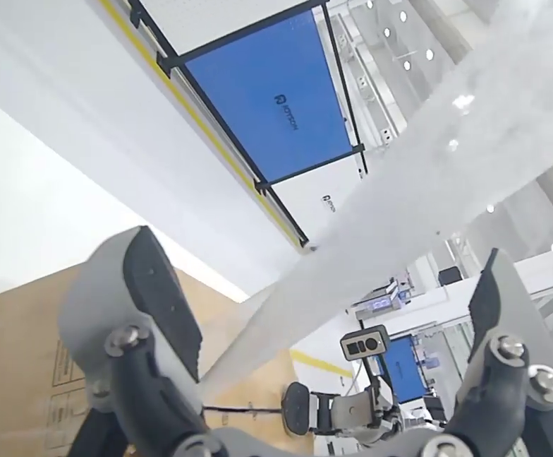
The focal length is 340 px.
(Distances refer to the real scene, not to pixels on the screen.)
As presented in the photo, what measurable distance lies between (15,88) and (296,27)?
1608 millimetres

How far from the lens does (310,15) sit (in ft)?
6.964

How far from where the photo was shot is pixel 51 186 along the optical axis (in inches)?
16.72

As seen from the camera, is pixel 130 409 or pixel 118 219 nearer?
pixel 130 409

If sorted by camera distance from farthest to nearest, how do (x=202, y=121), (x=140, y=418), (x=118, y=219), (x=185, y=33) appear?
(x=202, y=121) > (x=185, y=33) > (x=118, y=219) > (x=140, y=418)

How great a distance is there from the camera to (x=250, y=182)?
313.5 cm

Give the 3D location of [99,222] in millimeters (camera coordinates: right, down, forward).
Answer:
(-232, -7, 473)

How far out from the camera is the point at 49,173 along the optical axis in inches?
16.85

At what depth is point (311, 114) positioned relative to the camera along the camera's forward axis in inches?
105.26

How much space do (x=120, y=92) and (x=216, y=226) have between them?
94.2 cm

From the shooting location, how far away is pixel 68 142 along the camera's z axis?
138.2 centimetres

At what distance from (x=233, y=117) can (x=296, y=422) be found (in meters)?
2.482

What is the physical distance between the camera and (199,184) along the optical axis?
89.54 inches

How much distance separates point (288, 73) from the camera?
2.396m

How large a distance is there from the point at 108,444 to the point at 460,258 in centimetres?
647.2

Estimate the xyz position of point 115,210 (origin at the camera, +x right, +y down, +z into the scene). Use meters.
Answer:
(-0.227, -0.025, 0.507)

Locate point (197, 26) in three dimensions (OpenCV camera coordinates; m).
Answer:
(-0.478, -1.227, 2.118)

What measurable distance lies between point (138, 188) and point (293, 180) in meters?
1.724

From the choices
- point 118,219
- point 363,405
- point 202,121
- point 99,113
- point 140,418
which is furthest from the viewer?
point 202,121

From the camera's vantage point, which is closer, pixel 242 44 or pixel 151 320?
pixel 151 320

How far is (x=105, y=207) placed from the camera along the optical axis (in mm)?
494

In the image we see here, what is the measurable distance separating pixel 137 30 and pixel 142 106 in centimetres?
51.9

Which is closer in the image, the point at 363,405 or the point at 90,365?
the point at 90,365
